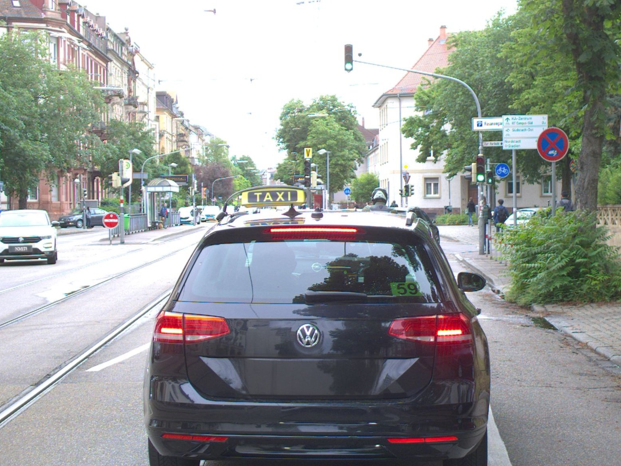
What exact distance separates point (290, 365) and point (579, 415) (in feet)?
15.3

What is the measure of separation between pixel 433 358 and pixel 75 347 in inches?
358

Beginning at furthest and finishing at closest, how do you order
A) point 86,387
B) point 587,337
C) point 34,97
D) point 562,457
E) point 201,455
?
point 34,97 → point 587,337 → point 86,387 → point 562,457 → point 201,455

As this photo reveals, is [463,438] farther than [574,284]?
No

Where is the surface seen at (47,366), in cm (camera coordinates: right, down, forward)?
(-249, 126, 1310)

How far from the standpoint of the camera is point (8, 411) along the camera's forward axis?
1036cm

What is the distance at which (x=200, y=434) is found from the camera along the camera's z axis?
6.33 meters

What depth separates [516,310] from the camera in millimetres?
21049

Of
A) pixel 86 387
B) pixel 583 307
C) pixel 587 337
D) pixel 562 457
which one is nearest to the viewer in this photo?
pixel 562 457

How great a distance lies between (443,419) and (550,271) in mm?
16302

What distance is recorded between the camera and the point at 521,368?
13.5 meters

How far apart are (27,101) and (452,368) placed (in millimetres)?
69920

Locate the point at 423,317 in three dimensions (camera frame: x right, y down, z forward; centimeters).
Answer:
(52, 39, 634)

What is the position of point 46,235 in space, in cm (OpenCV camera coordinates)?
(-722, 6, 3789)

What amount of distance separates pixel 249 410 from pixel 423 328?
883 mm

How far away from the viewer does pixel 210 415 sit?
20.8ft

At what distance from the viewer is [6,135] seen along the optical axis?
72.9 m

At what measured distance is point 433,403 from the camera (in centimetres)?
635

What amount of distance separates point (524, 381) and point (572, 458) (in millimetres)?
3806

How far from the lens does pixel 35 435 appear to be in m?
9.26

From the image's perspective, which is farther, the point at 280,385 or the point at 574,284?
the point at 574,284

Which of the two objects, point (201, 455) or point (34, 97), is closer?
point (201, 455)

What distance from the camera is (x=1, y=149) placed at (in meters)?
75.3
